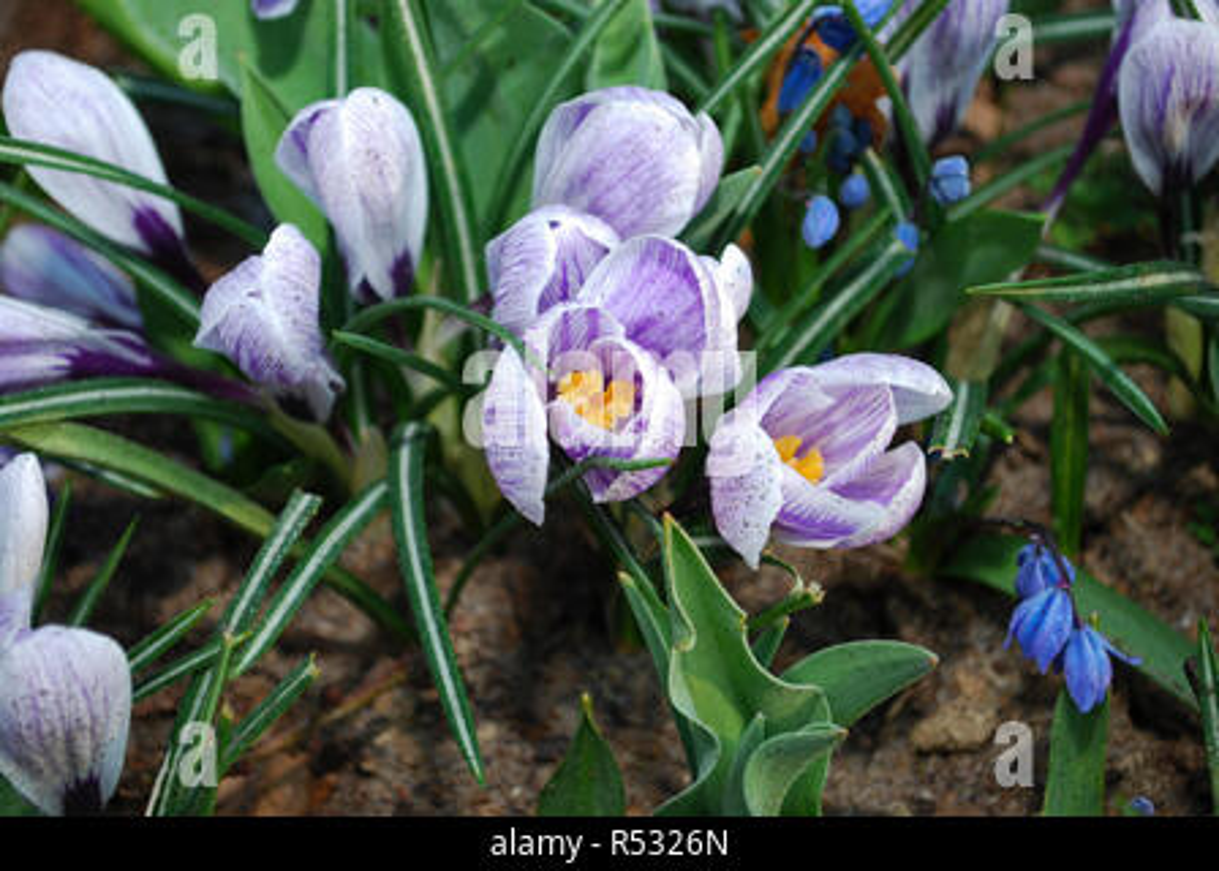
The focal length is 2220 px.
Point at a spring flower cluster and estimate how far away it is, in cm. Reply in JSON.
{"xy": [1059, 627], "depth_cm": 41.9}
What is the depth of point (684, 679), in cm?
40.3
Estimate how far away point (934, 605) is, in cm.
50.1
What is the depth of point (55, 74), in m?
0.461
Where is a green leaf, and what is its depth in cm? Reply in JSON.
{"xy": [428, 592], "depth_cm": 43.0}
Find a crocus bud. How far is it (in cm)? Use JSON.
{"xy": [365, 183], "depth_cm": 43.3}
